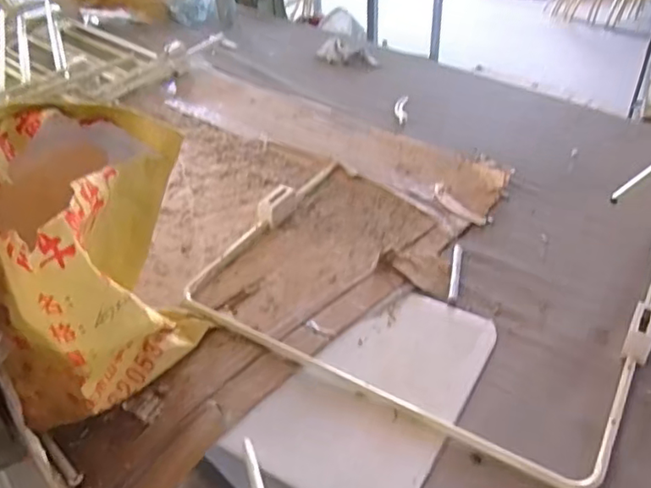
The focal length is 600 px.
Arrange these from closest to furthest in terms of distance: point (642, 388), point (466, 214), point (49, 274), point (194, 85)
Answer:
point (49, 274)
point (642, 388)
point (466, 214)
point (194, 85)

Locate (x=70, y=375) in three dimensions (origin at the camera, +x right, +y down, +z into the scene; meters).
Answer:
(-0.311, 0.161, 0.733)

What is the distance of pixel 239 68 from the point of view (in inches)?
73.53

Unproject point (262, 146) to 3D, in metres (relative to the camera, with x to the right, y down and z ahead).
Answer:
(-0.152, -0.233, 1.428)

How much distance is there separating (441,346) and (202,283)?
410mm

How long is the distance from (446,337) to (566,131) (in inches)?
31.37

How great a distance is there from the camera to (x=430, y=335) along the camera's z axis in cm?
92.8

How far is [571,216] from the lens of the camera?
1157 mm

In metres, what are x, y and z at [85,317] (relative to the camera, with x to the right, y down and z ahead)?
(-0.270, 0.083, 0.674)

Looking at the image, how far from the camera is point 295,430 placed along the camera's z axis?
792 mm

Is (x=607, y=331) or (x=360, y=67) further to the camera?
(x=360, y=67)

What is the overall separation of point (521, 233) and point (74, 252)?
2.713 ft

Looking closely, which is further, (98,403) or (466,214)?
(466,214)

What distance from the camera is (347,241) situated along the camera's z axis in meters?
1.125

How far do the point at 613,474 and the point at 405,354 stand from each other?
0.311 meters

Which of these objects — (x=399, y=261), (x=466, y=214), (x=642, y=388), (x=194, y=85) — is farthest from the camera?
(x=194, y=85)

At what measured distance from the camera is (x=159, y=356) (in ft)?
2.881

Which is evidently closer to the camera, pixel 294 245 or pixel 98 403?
pixel 98 403

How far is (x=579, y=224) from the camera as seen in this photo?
3.703ft

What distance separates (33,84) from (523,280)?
1360 mm

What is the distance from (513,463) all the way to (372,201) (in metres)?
0.621

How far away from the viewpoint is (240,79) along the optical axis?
1.812 metres

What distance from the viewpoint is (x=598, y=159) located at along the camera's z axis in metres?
1.306
